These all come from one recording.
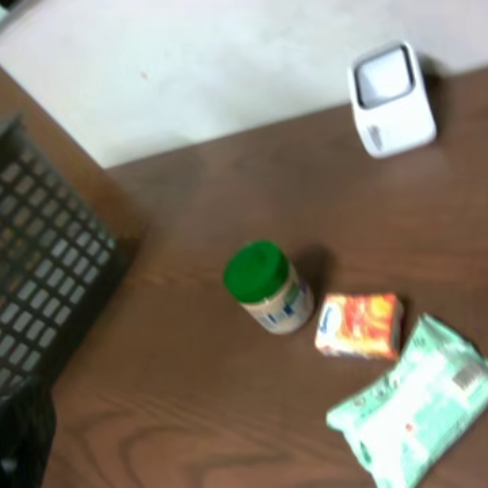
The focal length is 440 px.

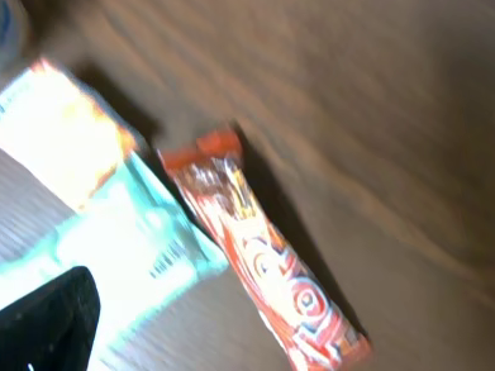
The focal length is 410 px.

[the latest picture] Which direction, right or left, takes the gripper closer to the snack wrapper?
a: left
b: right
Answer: a
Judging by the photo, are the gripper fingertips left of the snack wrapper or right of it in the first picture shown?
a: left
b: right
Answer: a
